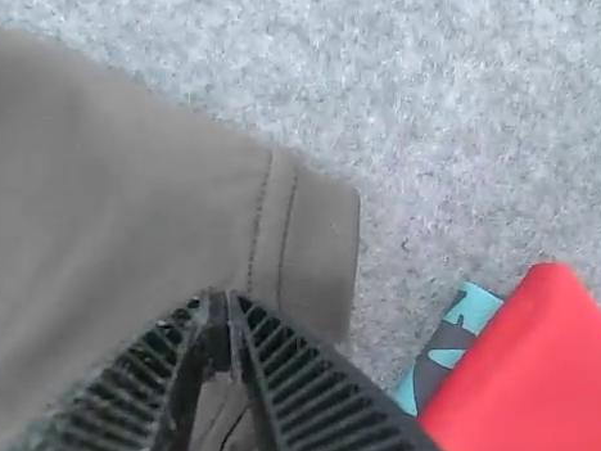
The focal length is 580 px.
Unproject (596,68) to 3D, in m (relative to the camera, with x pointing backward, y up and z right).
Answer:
(-0.207, 0.053, 0.100)

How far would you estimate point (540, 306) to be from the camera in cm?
16.8

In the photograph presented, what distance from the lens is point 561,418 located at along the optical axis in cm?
16.6

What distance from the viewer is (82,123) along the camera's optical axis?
0.500ft

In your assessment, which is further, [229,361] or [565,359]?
[565,359]

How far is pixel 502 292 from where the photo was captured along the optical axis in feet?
0.657

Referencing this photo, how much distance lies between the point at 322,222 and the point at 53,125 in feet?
0.259

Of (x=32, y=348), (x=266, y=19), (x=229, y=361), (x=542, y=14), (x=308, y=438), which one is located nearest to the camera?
(x=308, y=438)

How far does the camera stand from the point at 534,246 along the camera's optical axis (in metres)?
0.203

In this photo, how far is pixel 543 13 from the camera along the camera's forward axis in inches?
7.92

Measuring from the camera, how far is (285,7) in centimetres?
17.9

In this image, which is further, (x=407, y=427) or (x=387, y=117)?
(x=387, y=117)

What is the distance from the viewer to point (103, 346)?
156 millimetres

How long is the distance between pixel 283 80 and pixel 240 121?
18 millimetres

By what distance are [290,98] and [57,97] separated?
0.068 meters

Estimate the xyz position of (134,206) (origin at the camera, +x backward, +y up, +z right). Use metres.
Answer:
(-0.154, 0.005, -0.045)

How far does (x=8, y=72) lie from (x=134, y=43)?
36 mm

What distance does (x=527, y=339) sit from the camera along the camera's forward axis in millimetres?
165

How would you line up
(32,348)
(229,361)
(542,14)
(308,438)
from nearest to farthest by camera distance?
1. (308,438)
2. (229,361)
3. (32,348)
4. (542,14)

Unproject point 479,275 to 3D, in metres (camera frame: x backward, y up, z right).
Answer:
(-0.198, -0.017, 0.059)

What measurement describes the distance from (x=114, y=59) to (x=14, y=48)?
1.05 inches

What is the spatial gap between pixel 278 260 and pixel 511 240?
0.085m

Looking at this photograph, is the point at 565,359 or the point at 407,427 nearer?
the point at 407,427
